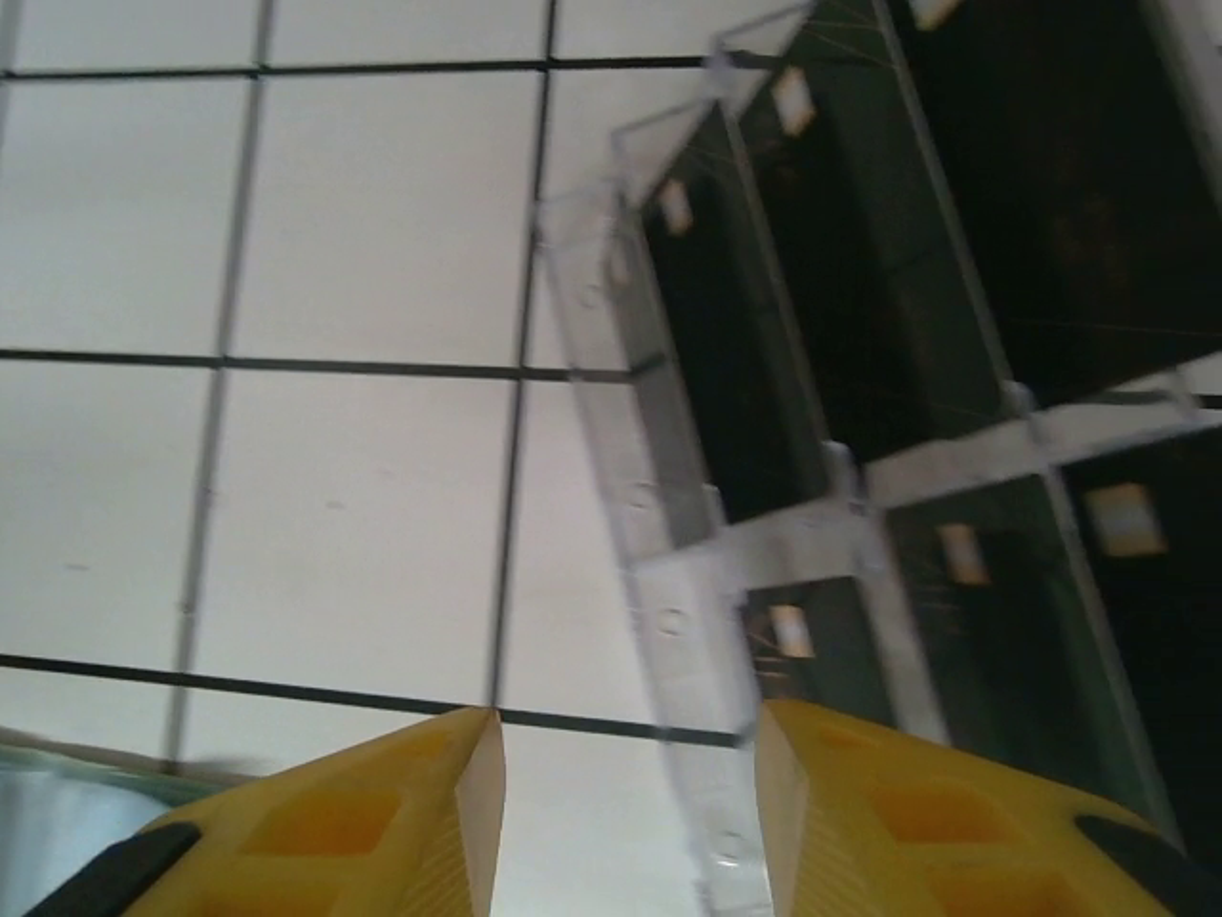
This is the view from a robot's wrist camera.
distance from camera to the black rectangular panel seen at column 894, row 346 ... 6 inches.
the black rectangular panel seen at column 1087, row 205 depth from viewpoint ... 5 inches.
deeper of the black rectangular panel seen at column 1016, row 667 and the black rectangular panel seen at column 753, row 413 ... The black rectangular panel seen at column 753, row 413.
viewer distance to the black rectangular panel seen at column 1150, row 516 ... 4 inches.
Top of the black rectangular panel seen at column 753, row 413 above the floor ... 2 inches.
